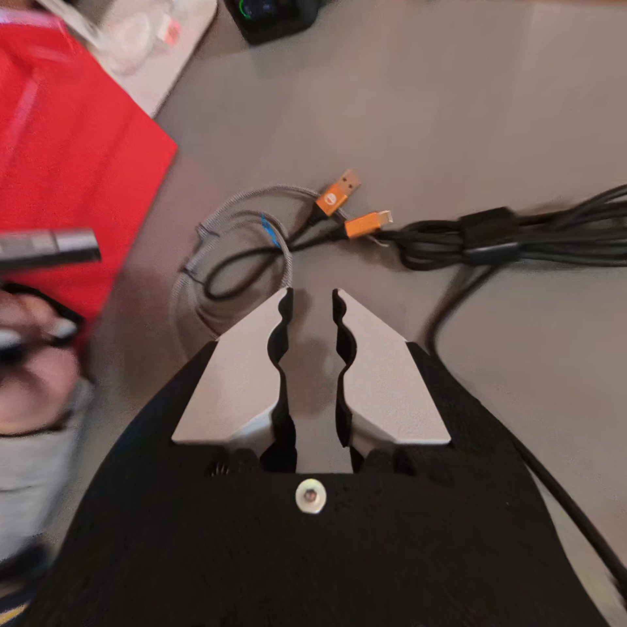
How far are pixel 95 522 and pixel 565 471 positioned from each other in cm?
17.5

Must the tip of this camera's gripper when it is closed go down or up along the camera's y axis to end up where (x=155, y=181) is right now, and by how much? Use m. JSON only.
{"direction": "up", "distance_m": 0.119}

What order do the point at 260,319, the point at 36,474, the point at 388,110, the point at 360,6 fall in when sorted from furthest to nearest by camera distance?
the point at 36,474 → the point at 360,6 → the point at 388,110 → the point at 260,319

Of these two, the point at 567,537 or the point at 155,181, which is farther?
the point at 155,181

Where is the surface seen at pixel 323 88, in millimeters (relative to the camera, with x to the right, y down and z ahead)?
(8, -179, 210)

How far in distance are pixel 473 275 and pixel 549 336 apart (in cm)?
4.6

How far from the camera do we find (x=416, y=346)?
0.093 metres

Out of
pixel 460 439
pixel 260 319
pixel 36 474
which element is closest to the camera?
pixel 460 439

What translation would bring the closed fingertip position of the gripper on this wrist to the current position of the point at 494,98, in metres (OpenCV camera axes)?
(0.110, -0.117, 0.006)

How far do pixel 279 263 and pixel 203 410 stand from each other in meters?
0.146

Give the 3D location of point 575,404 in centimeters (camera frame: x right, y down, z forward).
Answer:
(12.3, 4.3, 12.3)

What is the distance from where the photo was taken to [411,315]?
0.519 feet

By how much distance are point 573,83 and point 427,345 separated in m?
0.164

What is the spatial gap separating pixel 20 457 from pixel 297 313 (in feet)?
0.845

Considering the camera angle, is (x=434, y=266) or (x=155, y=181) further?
(x=155, y=181)

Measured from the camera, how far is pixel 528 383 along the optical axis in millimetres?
131

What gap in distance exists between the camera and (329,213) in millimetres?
176

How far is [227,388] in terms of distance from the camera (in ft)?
0.254

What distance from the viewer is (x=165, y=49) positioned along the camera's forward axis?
298mm

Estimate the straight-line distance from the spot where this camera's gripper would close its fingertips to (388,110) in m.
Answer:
0.144

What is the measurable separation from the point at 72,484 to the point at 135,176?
30.5 cm

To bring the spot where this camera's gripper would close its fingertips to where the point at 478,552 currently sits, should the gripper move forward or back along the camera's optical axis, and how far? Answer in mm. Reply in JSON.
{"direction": "back", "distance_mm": 110}

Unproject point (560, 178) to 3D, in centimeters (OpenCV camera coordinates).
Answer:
(13.1, -7.2, 14.0)

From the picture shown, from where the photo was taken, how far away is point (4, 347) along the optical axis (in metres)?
0.144

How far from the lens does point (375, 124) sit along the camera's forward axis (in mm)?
188

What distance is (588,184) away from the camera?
135 mm

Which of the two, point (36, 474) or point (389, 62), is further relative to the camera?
point (36, 474)
